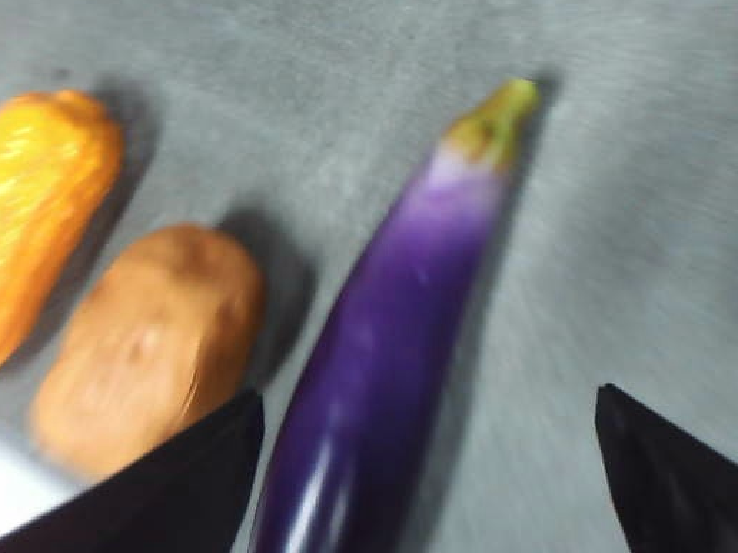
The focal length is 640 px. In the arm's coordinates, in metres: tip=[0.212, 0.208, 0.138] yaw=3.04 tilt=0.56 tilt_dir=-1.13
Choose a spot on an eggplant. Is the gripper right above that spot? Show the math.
Eggplant: at (375, 370)
Going straight down, the gripper lands at: (524, 368)
Gap right in the image ~ -0.038 m
Gap up in the image ~ 0.001 m
Image right, in the arm's axes = (cos(yaw), sin(yaw)) = (cos(3.04), sin(3.04)) = (-0.995, 0.101)
Image up, in the arm's axes = (-sin(yaw), cos(yaw)) = (-0.101, -0.995)
Move = gap right * image right + gap up * image up = -0.038 * (-0.995, 0.101) + 0.001 * (-0.101, -0.995) = (0.038, -0.005) m
Target = tip + move = (0.212, 0.208) + (0.038, -0.005) = (0.250, 0.203) m
Distance to move = sqrt(0.038**2 + (-0.005)**2) = 0.038 m
Lined up (within 0.02 m)? 0.038 >= 0.02, so no
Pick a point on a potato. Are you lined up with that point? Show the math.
Potato: at (145, 343)
Going straight down, the gripper lands at: (524, 368)
Gap right in the image ~ -0.114 m
Gap up in the image ~ 0.008 m
Image right, in the arm's axes = (cos(yaw), sin(yaw)) = (cos(3.04), sin(3.04)) = (-0.995, 0.101)
Image up, in the arm's axes = (-sin(yaw), cos(yaw)) = (-0.101, -0.995)
Move = gap right * image right + gap up * image up = -0.114 * (-0.995, 0.101) + 0.008 * (-0.101, -0.995) = (0.113, -0.019) m
Target = tip + move = (0.212, 0.208) + (0.113, -0.019) = (0.325, 0.189) m
Distance to move = sqrt(0.113**2 + (-0.019)**2) = 0.115 m
Lined up (within 0.02 m)? 0.115 >= 0.02, so no
